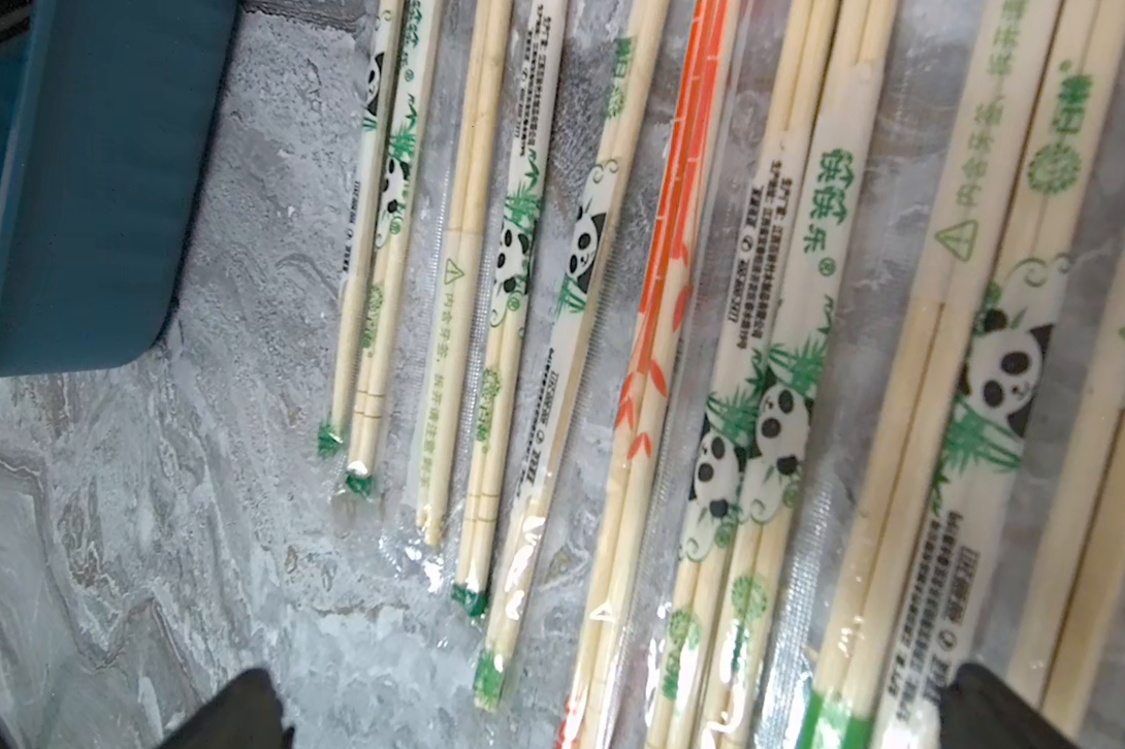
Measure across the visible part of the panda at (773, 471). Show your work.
Physical span ~ 2.6 cm
Edge pixels: (765, 520), (789, 387)
Span in pixels = sqrt((789 - 765)**2 + (520 - 387)**2) = 135 px
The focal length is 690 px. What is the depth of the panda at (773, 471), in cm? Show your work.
Depth = focal length * physical span / span in pixels = 690 * 2.6 / 135 = 13.3 cm
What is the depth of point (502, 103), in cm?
19.6
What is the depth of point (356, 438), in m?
0.219
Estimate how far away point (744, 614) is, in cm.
14.3
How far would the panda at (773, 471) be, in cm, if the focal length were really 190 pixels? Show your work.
Depth = focal length * physical span / span in pixels = 190 * 2.6 / 135 = 3.7 cm
